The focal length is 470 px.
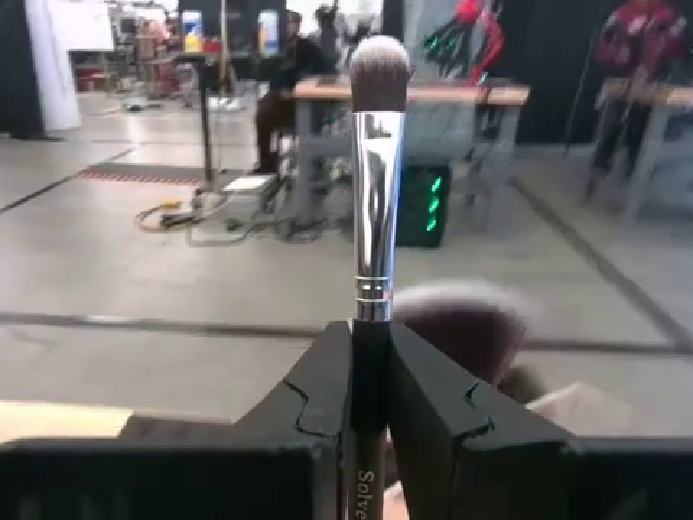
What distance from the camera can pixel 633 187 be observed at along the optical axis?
9.760 ft

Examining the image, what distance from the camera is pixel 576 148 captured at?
4.59m

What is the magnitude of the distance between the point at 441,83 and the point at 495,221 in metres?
0.97

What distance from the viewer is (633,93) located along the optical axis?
2.91 m

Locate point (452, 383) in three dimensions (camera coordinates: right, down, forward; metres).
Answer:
(0.017, 0.020, 0.075)

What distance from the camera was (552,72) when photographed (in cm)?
430.4

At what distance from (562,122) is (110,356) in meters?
4.36

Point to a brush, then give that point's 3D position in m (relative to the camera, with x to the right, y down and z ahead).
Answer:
(370, 217), at (0.005, -0.008, 0.092)

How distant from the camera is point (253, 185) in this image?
127.96 inches

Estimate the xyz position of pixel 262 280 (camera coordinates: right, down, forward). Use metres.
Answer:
(-0.415, 0.102, 2.274)

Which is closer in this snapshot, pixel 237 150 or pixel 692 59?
pixel 692 59

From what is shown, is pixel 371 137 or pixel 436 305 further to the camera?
pixel 436 305

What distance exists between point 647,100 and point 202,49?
2.65m

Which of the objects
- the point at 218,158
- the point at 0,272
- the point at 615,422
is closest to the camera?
the point at 615,422

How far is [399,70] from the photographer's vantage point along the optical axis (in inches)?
3.38

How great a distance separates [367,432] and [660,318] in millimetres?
2399

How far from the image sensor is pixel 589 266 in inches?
99.34

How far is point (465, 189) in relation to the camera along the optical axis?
10.595 ft
